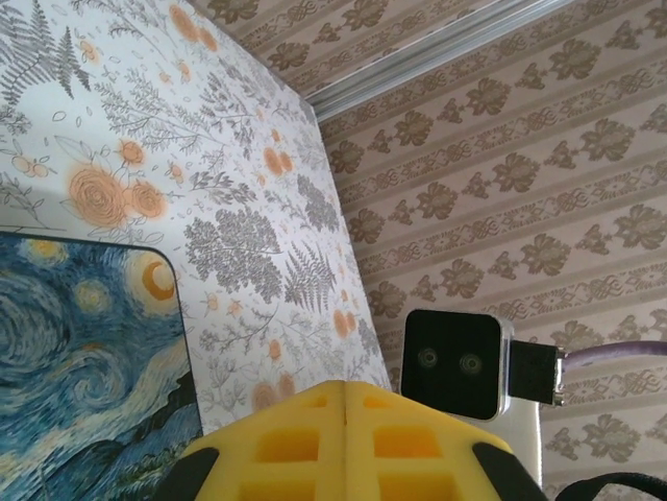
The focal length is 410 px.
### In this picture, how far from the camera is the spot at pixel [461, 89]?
It's about 706 mm away.

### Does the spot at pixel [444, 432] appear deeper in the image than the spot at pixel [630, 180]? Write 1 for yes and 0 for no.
0

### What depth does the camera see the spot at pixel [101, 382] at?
The depth is 160 mm.

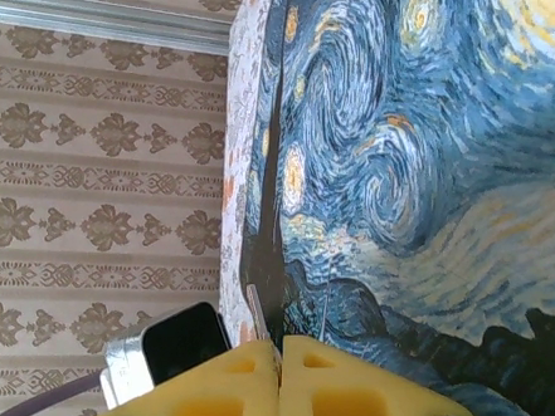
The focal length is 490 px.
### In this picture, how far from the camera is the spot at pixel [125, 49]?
It's about 762 mm away.

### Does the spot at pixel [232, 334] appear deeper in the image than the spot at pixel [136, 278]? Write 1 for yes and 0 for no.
0

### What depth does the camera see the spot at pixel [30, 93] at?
The depth is 712 mm.

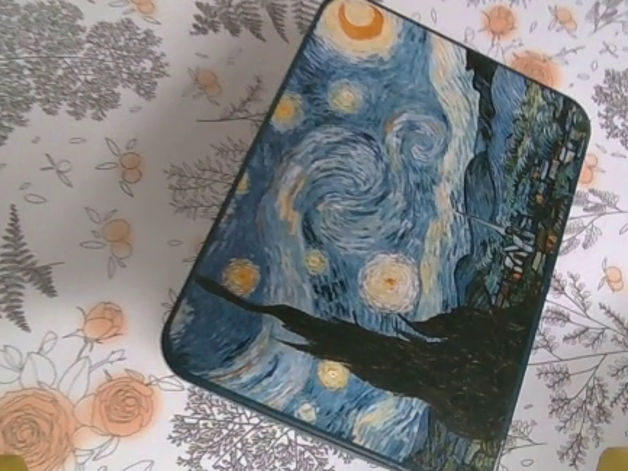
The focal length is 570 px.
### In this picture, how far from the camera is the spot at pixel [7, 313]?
It's about 252 mm away.

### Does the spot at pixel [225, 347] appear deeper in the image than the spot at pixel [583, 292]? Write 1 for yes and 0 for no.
0

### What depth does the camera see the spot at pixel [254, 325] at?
The depth is 196 mm.

